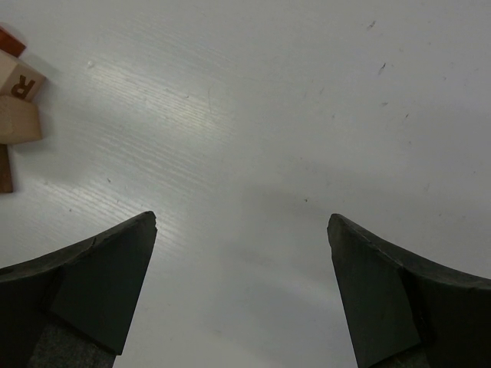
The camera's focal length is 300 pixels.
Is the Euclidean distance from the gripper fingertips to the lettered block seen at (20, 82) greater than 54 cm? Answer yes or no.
No.

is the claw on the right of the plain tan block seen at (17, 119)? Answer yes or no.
Yes.

